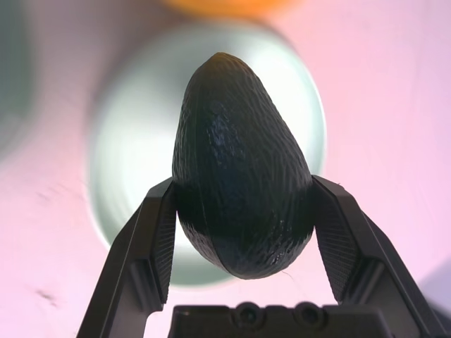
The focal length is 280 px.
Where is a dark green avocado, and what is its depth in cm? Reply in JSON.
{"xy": [242, 176], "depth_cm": 8.9}
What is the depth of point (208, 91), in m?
0.096
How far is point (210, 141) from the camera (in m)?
0.091
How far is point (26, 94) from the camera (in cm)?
14.6
